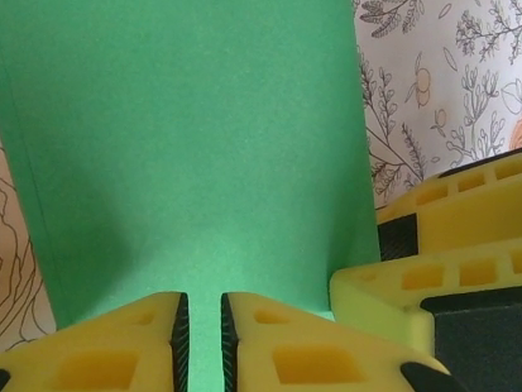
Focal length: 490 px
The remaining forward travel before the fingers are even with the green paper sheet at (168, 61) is 3.4cm.
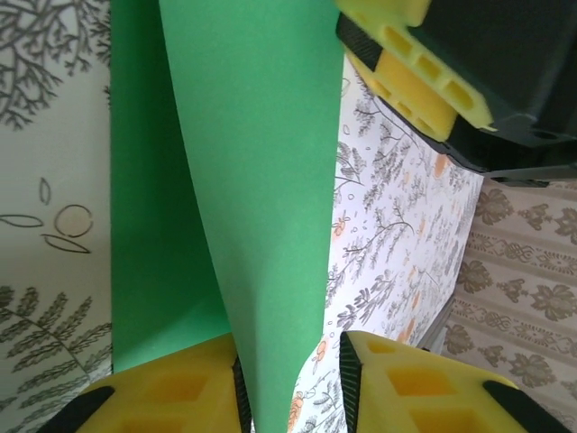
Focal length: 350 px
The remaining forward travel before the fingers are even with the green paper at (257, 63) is 5.0cm.
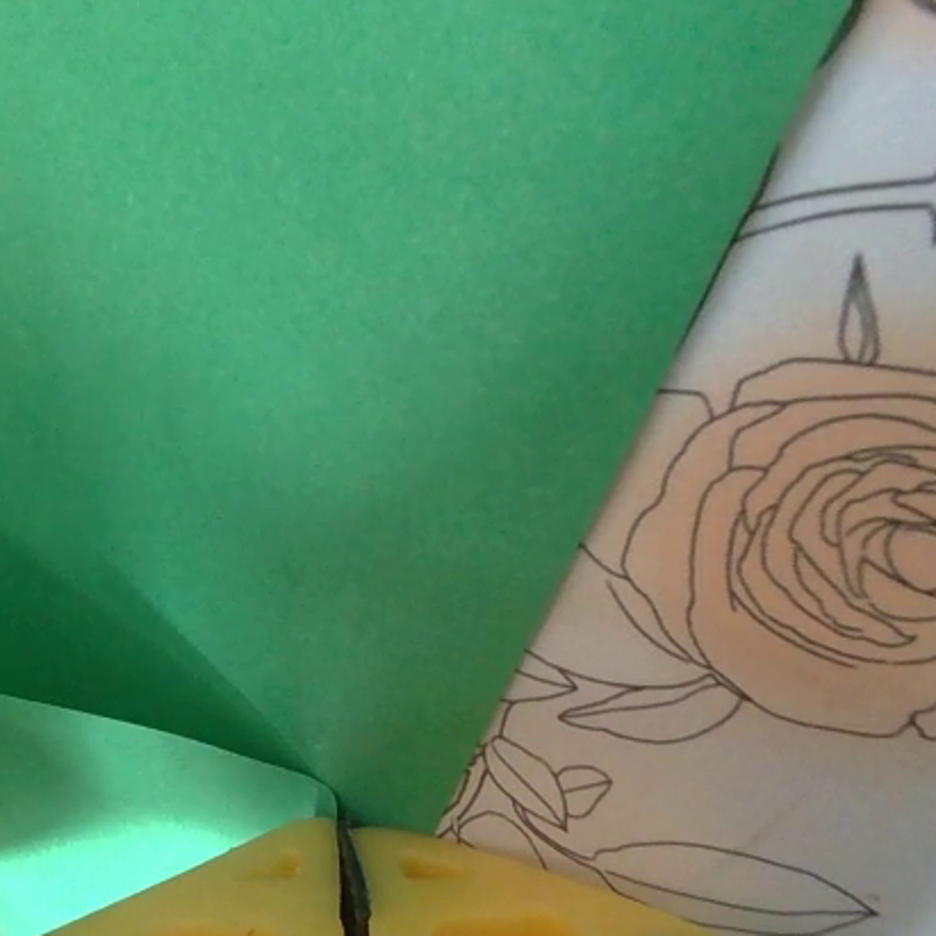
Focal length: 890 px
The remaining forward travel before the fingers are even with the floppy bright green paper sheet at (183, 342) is 0.7cm.
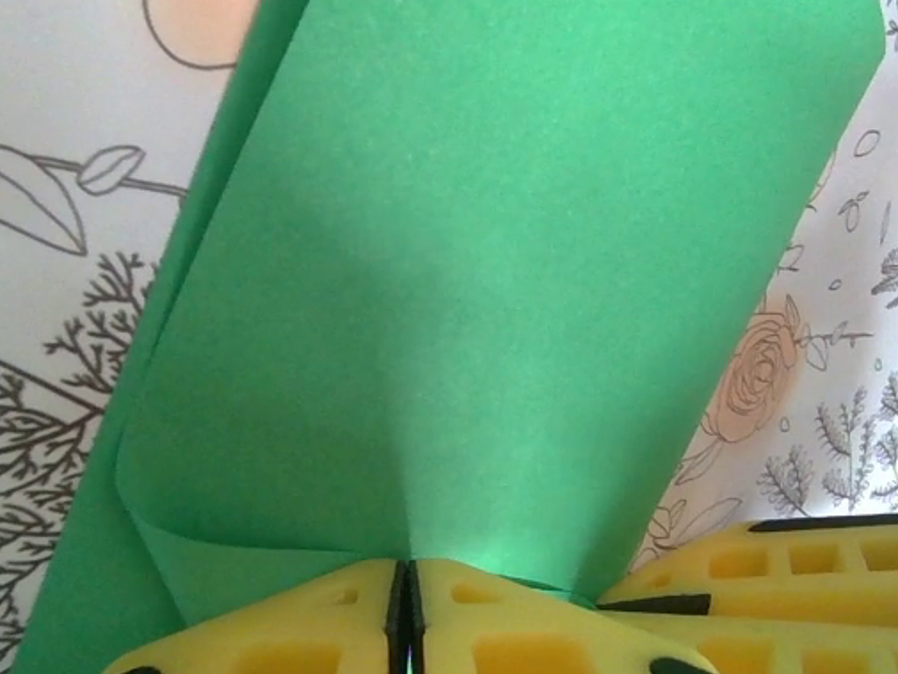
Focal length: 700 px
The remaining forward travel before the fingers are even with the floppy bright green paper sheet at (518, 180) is 1.5cm.
